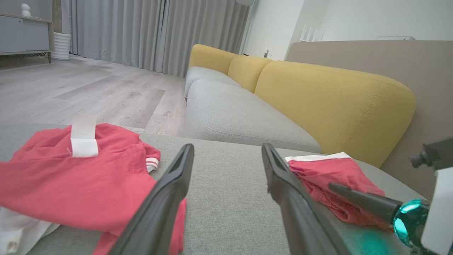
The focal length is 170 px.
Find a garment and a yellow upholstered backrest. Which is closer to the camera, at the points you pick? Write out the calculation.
Garment: at (85, 193), depth ≈ 16.2 cm
Yellow upholstered backrest: at (351, 106), depth ≈ 71.0 cm
Depths: 16.2 < 71.0
Closer to the camera: garment
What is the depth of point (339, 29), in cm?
149.3
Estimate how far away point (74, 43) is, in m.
2.73
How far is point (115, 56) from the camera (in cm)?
299.9
